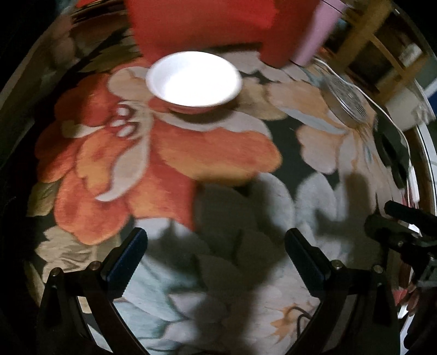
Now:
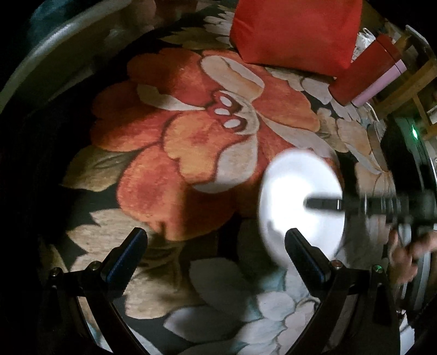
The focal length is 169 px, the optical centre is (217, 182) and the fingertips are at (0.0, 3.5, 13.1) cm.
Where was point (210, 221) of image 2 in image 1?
[111, 225]
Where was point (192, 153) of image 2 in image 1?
[93, 169]
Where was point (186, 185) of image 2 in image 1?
[92, 197]
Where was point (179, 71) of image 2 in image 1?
[89, 98]
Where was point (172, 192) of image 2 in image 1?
[83, 206]
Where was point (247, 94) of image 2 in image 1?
[143, 96]
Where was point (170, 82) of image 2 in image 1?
[81, 111]
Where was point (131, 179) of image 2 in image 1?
[60, 201]
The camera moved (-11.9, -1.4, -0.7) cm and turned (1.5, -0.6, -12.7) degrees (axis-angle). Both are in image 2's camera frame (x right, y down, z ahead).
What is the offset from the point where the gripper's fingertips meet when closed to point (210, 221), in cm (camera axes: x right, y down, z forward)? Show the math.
Same point in image 1: (111, 225)
Lens distortion: too large to triangulate
Depth ~ 16.5 cm
Right of the camera = (x - centre x) * depth / focal length = (210 - 217) * 16.5 / 169 = -0.7 cm
Down from the camera = (y - centre y) * depth / focal length = (221 - 182) * 16.5 / 169 = 3.8 cm
From the fingertips = (right, down, depth) - fingertips = (-0.7, 3.8, 16.5) - (0.0, 3.5, 13.1) = (-0.7, 0.3, 3.4) cm
Would the fingertips close on that exact spot? no
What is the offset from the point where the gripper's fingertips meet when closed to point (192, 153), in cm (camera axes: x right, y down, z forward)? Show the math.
Same point in image 1: (93, 169)
Lens distortion: too large to triangulate
Depth ~ 17.9 cm
Right of the camera ~ -2.8 cm
Down from the camera ~ -3.1 cm
From the fingertips = (right, down, depth) - fingertips = (-2.8, -3.1, 17.9) - (0.0, 3.5, 13.1) = (-2.8, -6.6, 4.8) cm
Would the fingertips close on that exact spot? no
